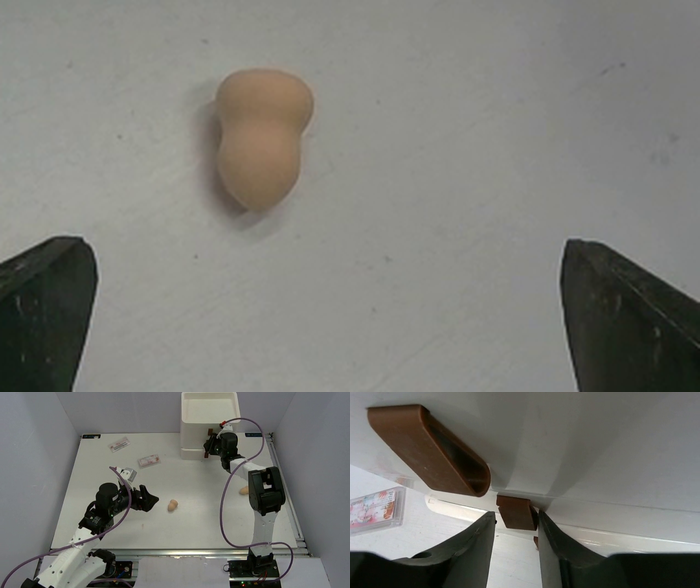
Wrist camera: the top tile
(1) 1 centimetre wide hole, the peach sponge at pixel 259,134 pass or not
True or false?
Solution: False
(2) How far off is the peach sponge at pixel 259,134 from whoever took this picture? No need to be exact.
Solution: 33 centimetres
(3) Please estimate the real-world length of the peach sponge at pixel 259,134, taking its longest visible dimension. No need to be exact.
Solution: 6 centimetres
